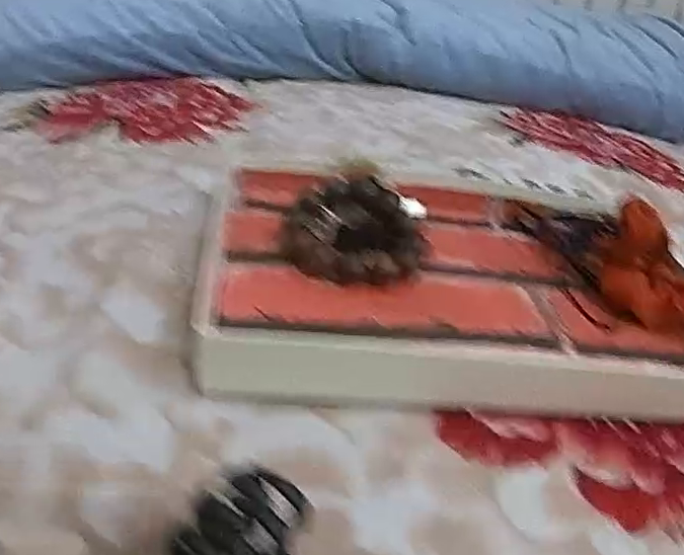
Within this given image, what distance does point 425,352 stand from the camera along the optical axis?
0.27 m

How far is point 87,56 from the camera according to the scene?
758mm

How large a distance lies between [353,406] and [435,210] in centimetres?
24.4

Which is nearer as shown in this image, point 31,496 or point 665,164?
point 31,496

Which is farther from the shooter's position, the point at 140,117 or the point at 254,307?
the point at 140,117

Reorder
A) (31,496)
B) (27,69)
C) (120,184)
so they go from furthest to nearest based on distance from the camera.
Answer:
1. (27,69)
2. (120,184)
3. (31,496)

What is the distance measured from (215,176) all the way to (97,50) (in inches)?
15.92

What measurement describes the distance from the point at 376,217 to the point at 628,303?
0.18 meters

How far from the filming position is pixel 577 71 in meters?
0.86

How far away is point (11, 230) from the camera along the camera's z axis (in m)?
0.41

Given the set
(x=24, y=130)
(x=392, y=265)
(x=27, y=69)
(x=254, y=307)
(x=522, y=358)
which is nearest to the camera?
(x=522, y=358)

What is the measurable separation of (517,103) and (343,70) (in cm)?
25.6

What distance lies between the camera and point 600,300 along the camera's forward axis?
1.349 feet

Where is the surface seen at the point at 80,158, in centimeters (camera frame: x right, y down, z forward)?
(-23.2, -11.7, 53.0)

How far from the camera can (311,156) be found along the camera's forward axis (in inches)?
22.73

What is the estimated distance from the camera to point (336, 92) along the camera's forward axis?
79.9 centimetres

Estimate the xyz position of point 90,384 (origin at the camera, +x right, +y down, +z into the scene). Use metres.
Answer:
(-0.117, 0.047, 0.273)

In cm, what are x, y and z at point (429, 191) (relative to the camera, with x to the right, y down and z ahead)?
(6.8, -6.8, 48.7)

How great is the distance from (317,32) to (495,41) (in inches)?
10.07

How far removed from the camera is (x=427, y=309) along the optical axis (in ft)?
1.20

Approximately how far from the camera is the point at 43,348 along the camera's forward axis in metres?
0.29

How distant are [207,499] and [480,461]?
137mm

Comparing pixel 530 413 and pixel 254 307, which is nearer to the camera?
pixel 530 413
